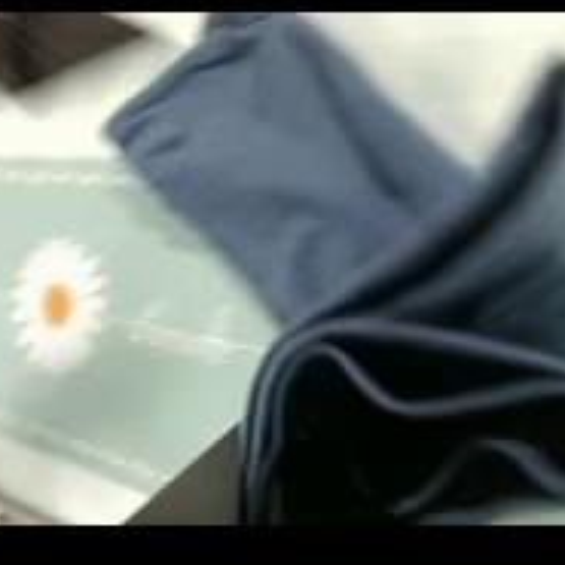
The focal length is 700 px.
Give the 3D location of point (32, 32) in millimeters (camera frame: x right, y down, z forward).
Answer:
(-232, -232, 649)

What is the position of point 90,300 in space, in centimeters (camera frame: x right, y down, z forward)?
(-17.0, 1.6, 61.2)

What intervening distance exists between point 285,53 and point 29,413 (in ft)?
1.291

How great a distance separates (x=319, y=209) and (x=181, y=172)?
127mm

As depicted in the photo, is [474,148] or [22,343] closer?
[474,148]

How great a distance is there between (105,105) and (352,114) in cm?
25.5

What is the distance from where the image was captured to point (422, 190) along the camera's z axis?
44.6 cm

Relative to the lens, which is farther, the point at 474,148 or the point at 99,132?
the point at 99,132

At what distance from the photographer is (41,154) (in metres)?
0.666

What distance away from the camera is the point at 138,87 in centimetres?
60.3

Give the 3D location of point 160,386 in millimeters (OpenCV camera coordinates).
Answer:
(-99, 84, 559)

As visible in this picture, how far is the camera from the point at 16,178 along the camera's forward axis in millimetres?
681

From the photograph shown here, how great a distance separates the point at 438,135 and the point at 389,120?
3.4 centimetres

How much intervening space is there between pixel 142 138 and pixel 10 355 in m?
0.253

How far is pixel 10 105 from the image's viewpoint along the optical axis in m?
0.698

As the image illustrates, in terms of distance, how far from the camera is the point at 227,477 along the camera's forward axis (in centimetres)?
15.1

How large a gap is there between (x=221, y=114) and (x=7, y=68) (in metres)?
0.265

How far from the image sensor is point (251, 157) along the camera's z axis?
0.516 meters

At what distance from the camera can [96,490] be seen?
1.905ft

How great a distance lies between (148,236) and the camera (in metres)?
0.583
